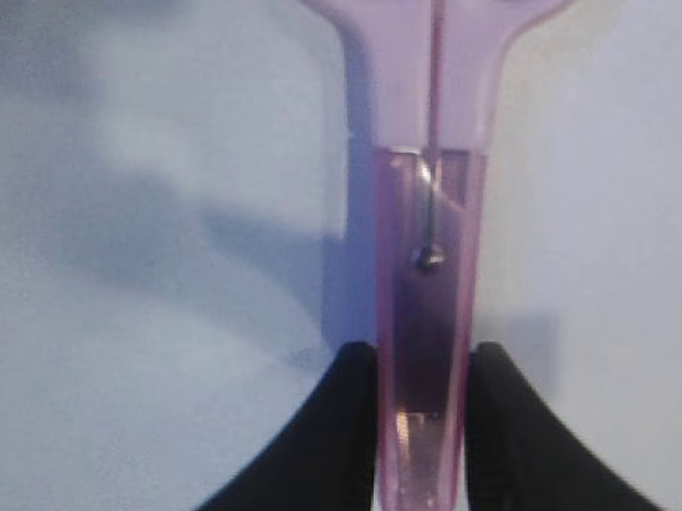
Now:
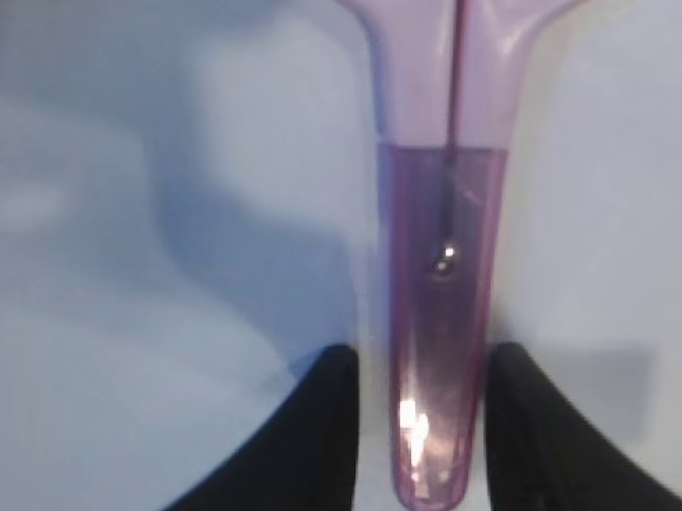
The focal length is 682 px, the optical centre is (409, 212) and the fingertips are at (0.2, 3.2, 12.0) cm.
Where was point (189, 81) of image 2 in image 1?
[181, 86]
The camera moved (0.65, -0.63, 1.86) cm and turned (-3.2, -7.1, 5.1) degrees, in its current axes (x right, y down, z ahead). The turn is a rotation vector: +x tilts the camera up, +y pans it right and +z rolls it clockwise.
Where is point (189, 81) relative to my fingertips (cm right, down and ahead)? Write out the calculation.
Match in image 1: (181, 86)
Lens distortion: small
With the camera's turn undone = (181, 86) rotated by (3.2, 7.1, -5.1) degrees = (258, 68)
Parallax in x = 258 - 189 = 69 px
Pixels from centre = 258 - 409 = -151 px
Depth = (focal length × move right - pixels from centre × move ahead) / parallax = (682 × 0.65 - (-151) × 1.86) / 69 = (443.3 - (-280.86)) / 69 = 724.16 / 69 = 10.5 cm
Right of the camera = (x - centre x) × depth / focal length = (189 - 409) × 10.5 / 682 = -3.4 cm
Down from the camera = (y - centre y) × depth / focal length = (81 - 212) × 10.5 / 682 = -2.0 cm
Offset = (right, down, depth) - fingertips = (-3.4, -2.0, 10.5) - (0.2, 3.2, 12.0) = (-3.6, -5.2, -1.5) cm
Between the fingers? no
